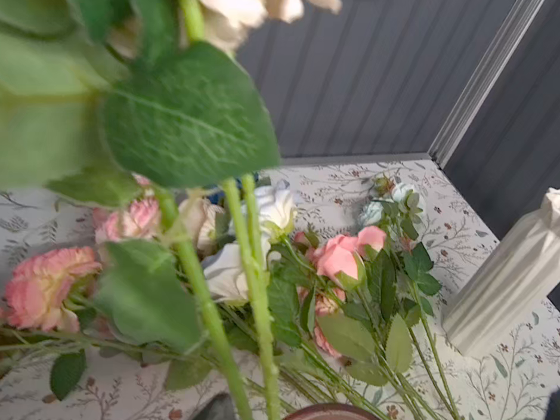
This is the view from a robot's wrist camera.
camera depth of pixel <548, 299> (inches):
25
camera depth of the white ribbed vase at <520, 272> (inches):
17
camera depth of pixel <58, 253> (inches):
16
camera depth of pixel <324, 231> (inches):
24
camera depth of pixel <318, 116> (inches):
28
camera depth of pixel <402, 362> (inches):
17
